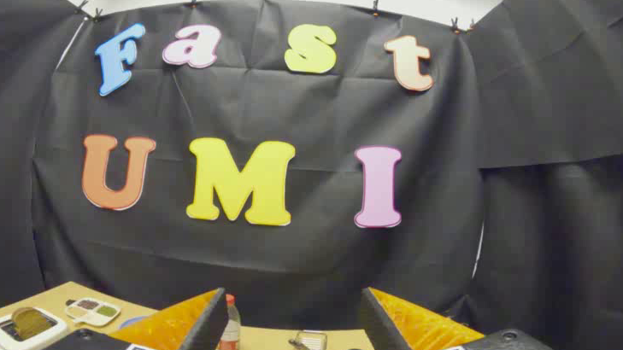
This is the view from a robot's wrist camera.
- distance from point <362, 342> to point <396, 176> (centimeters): 64
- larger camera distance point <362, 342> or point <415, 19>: point <415, 19>
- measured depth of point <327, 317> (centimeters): 89
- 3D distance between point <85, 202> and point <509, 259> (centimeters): 155
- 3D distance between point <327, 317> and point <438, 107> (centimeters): 98
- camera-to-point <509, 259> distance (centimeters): 69
